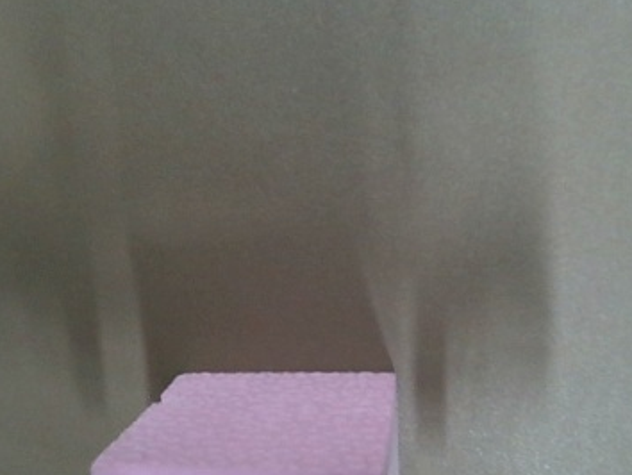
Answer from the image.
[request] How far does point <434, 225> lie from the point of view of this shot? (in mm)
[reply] about 176 mm
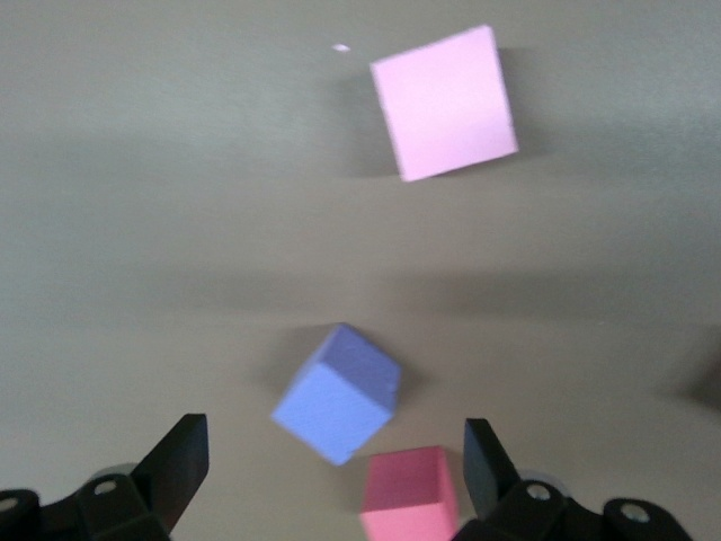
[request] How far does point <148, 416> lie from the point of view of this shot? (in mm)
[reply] about 388 mm
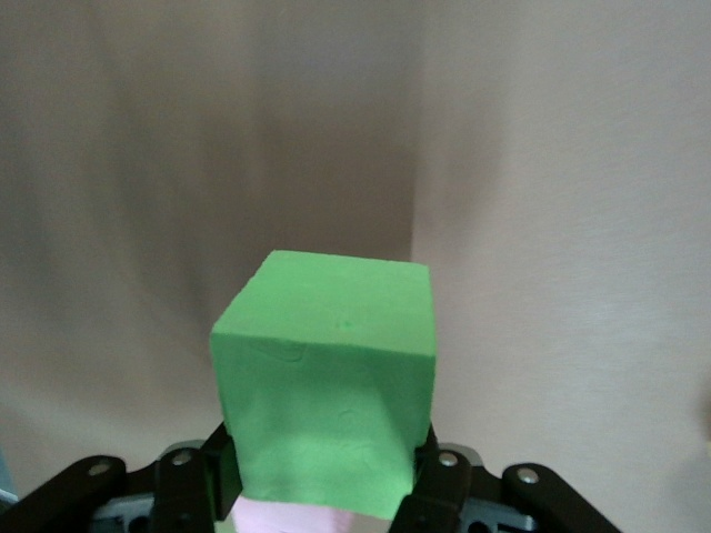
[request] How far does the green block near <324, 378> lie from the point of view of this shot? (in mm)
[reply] about 116 mm
